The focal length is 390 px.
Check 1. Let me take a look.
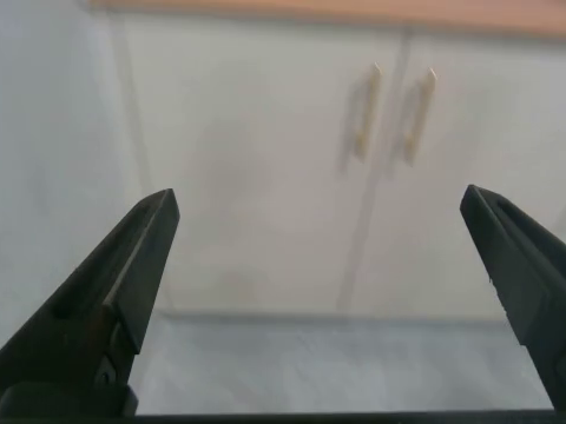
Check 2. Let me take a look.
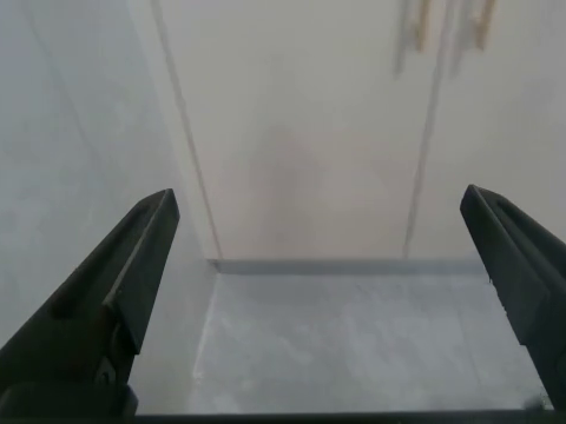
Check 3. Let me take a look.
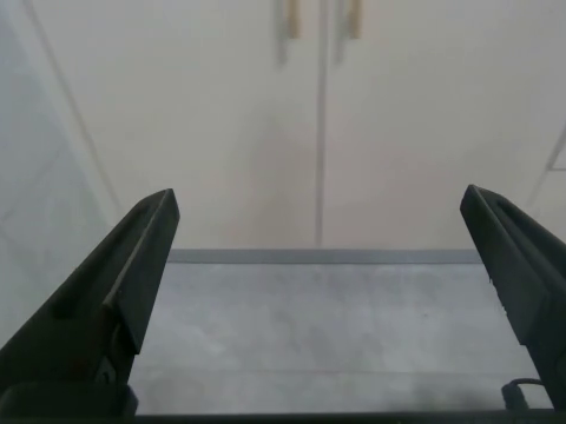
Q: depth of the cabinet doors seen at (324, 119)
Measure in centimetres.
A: 62.5cm
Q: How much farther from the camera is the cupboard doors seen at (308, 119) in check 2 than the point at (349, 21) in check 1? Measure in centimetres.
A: 11.2cm
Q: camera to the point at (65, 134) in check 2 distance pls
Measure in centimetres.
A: 46.6cm
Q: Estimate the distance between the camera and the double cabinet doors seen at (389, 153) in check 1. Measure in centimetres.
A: 64.7cm
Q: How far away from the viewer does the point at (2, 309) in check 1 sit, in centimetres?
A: 44.8cm
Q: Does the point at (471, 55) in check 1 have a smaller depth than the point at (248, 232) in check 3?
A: yes
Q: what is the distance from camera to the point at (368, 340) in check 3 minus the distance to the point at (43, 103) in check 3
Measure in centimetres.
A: 16.2cm
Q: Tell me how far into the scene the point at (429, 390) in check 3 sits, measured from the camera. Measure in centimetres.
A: 71.6cm
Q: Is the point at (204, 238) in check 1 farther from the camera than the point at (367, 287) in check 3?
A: no
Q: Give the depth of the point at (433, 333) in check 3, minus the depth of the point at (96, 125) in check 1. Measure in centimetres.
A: 19.4cm
